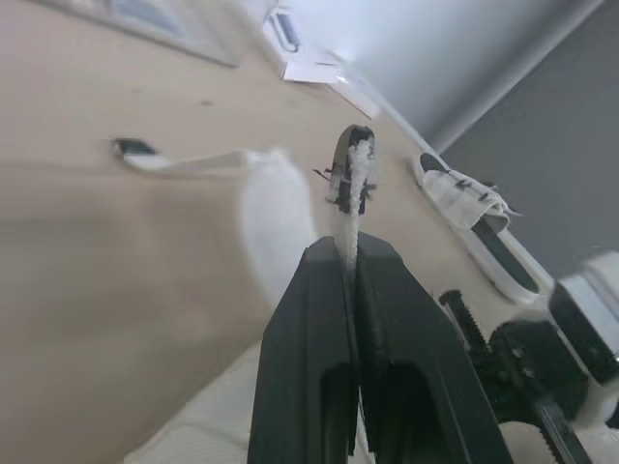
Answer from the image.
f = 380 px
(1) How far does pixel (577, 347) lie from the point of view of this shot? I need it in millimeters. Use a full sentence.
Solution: From where the picture was taken, pixel (577, 347) is about 178 mm away.
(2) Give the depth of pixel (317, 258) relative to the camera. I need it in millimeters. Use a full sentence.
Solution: Pixel (317, 258) has a depth from the camera of 77 mm.
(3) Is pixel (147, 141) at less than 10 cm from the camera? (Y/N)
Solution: N
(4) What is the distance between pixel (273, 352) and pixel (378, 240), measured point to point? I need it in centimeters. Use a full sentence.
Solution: The distance of pixel (273, 352) from pixel (378, 240) is about 3.4 cm.
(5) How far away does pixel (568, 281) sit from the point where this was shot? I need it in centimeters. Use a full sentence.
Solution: The range from the camera to pixel (568, 281) is 17.9 cm.
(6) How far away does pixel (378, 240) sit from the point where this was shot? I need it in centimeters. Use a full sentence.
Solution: From the viewpoint of this photo, pixel (378, 240) is 8.2 cm away.
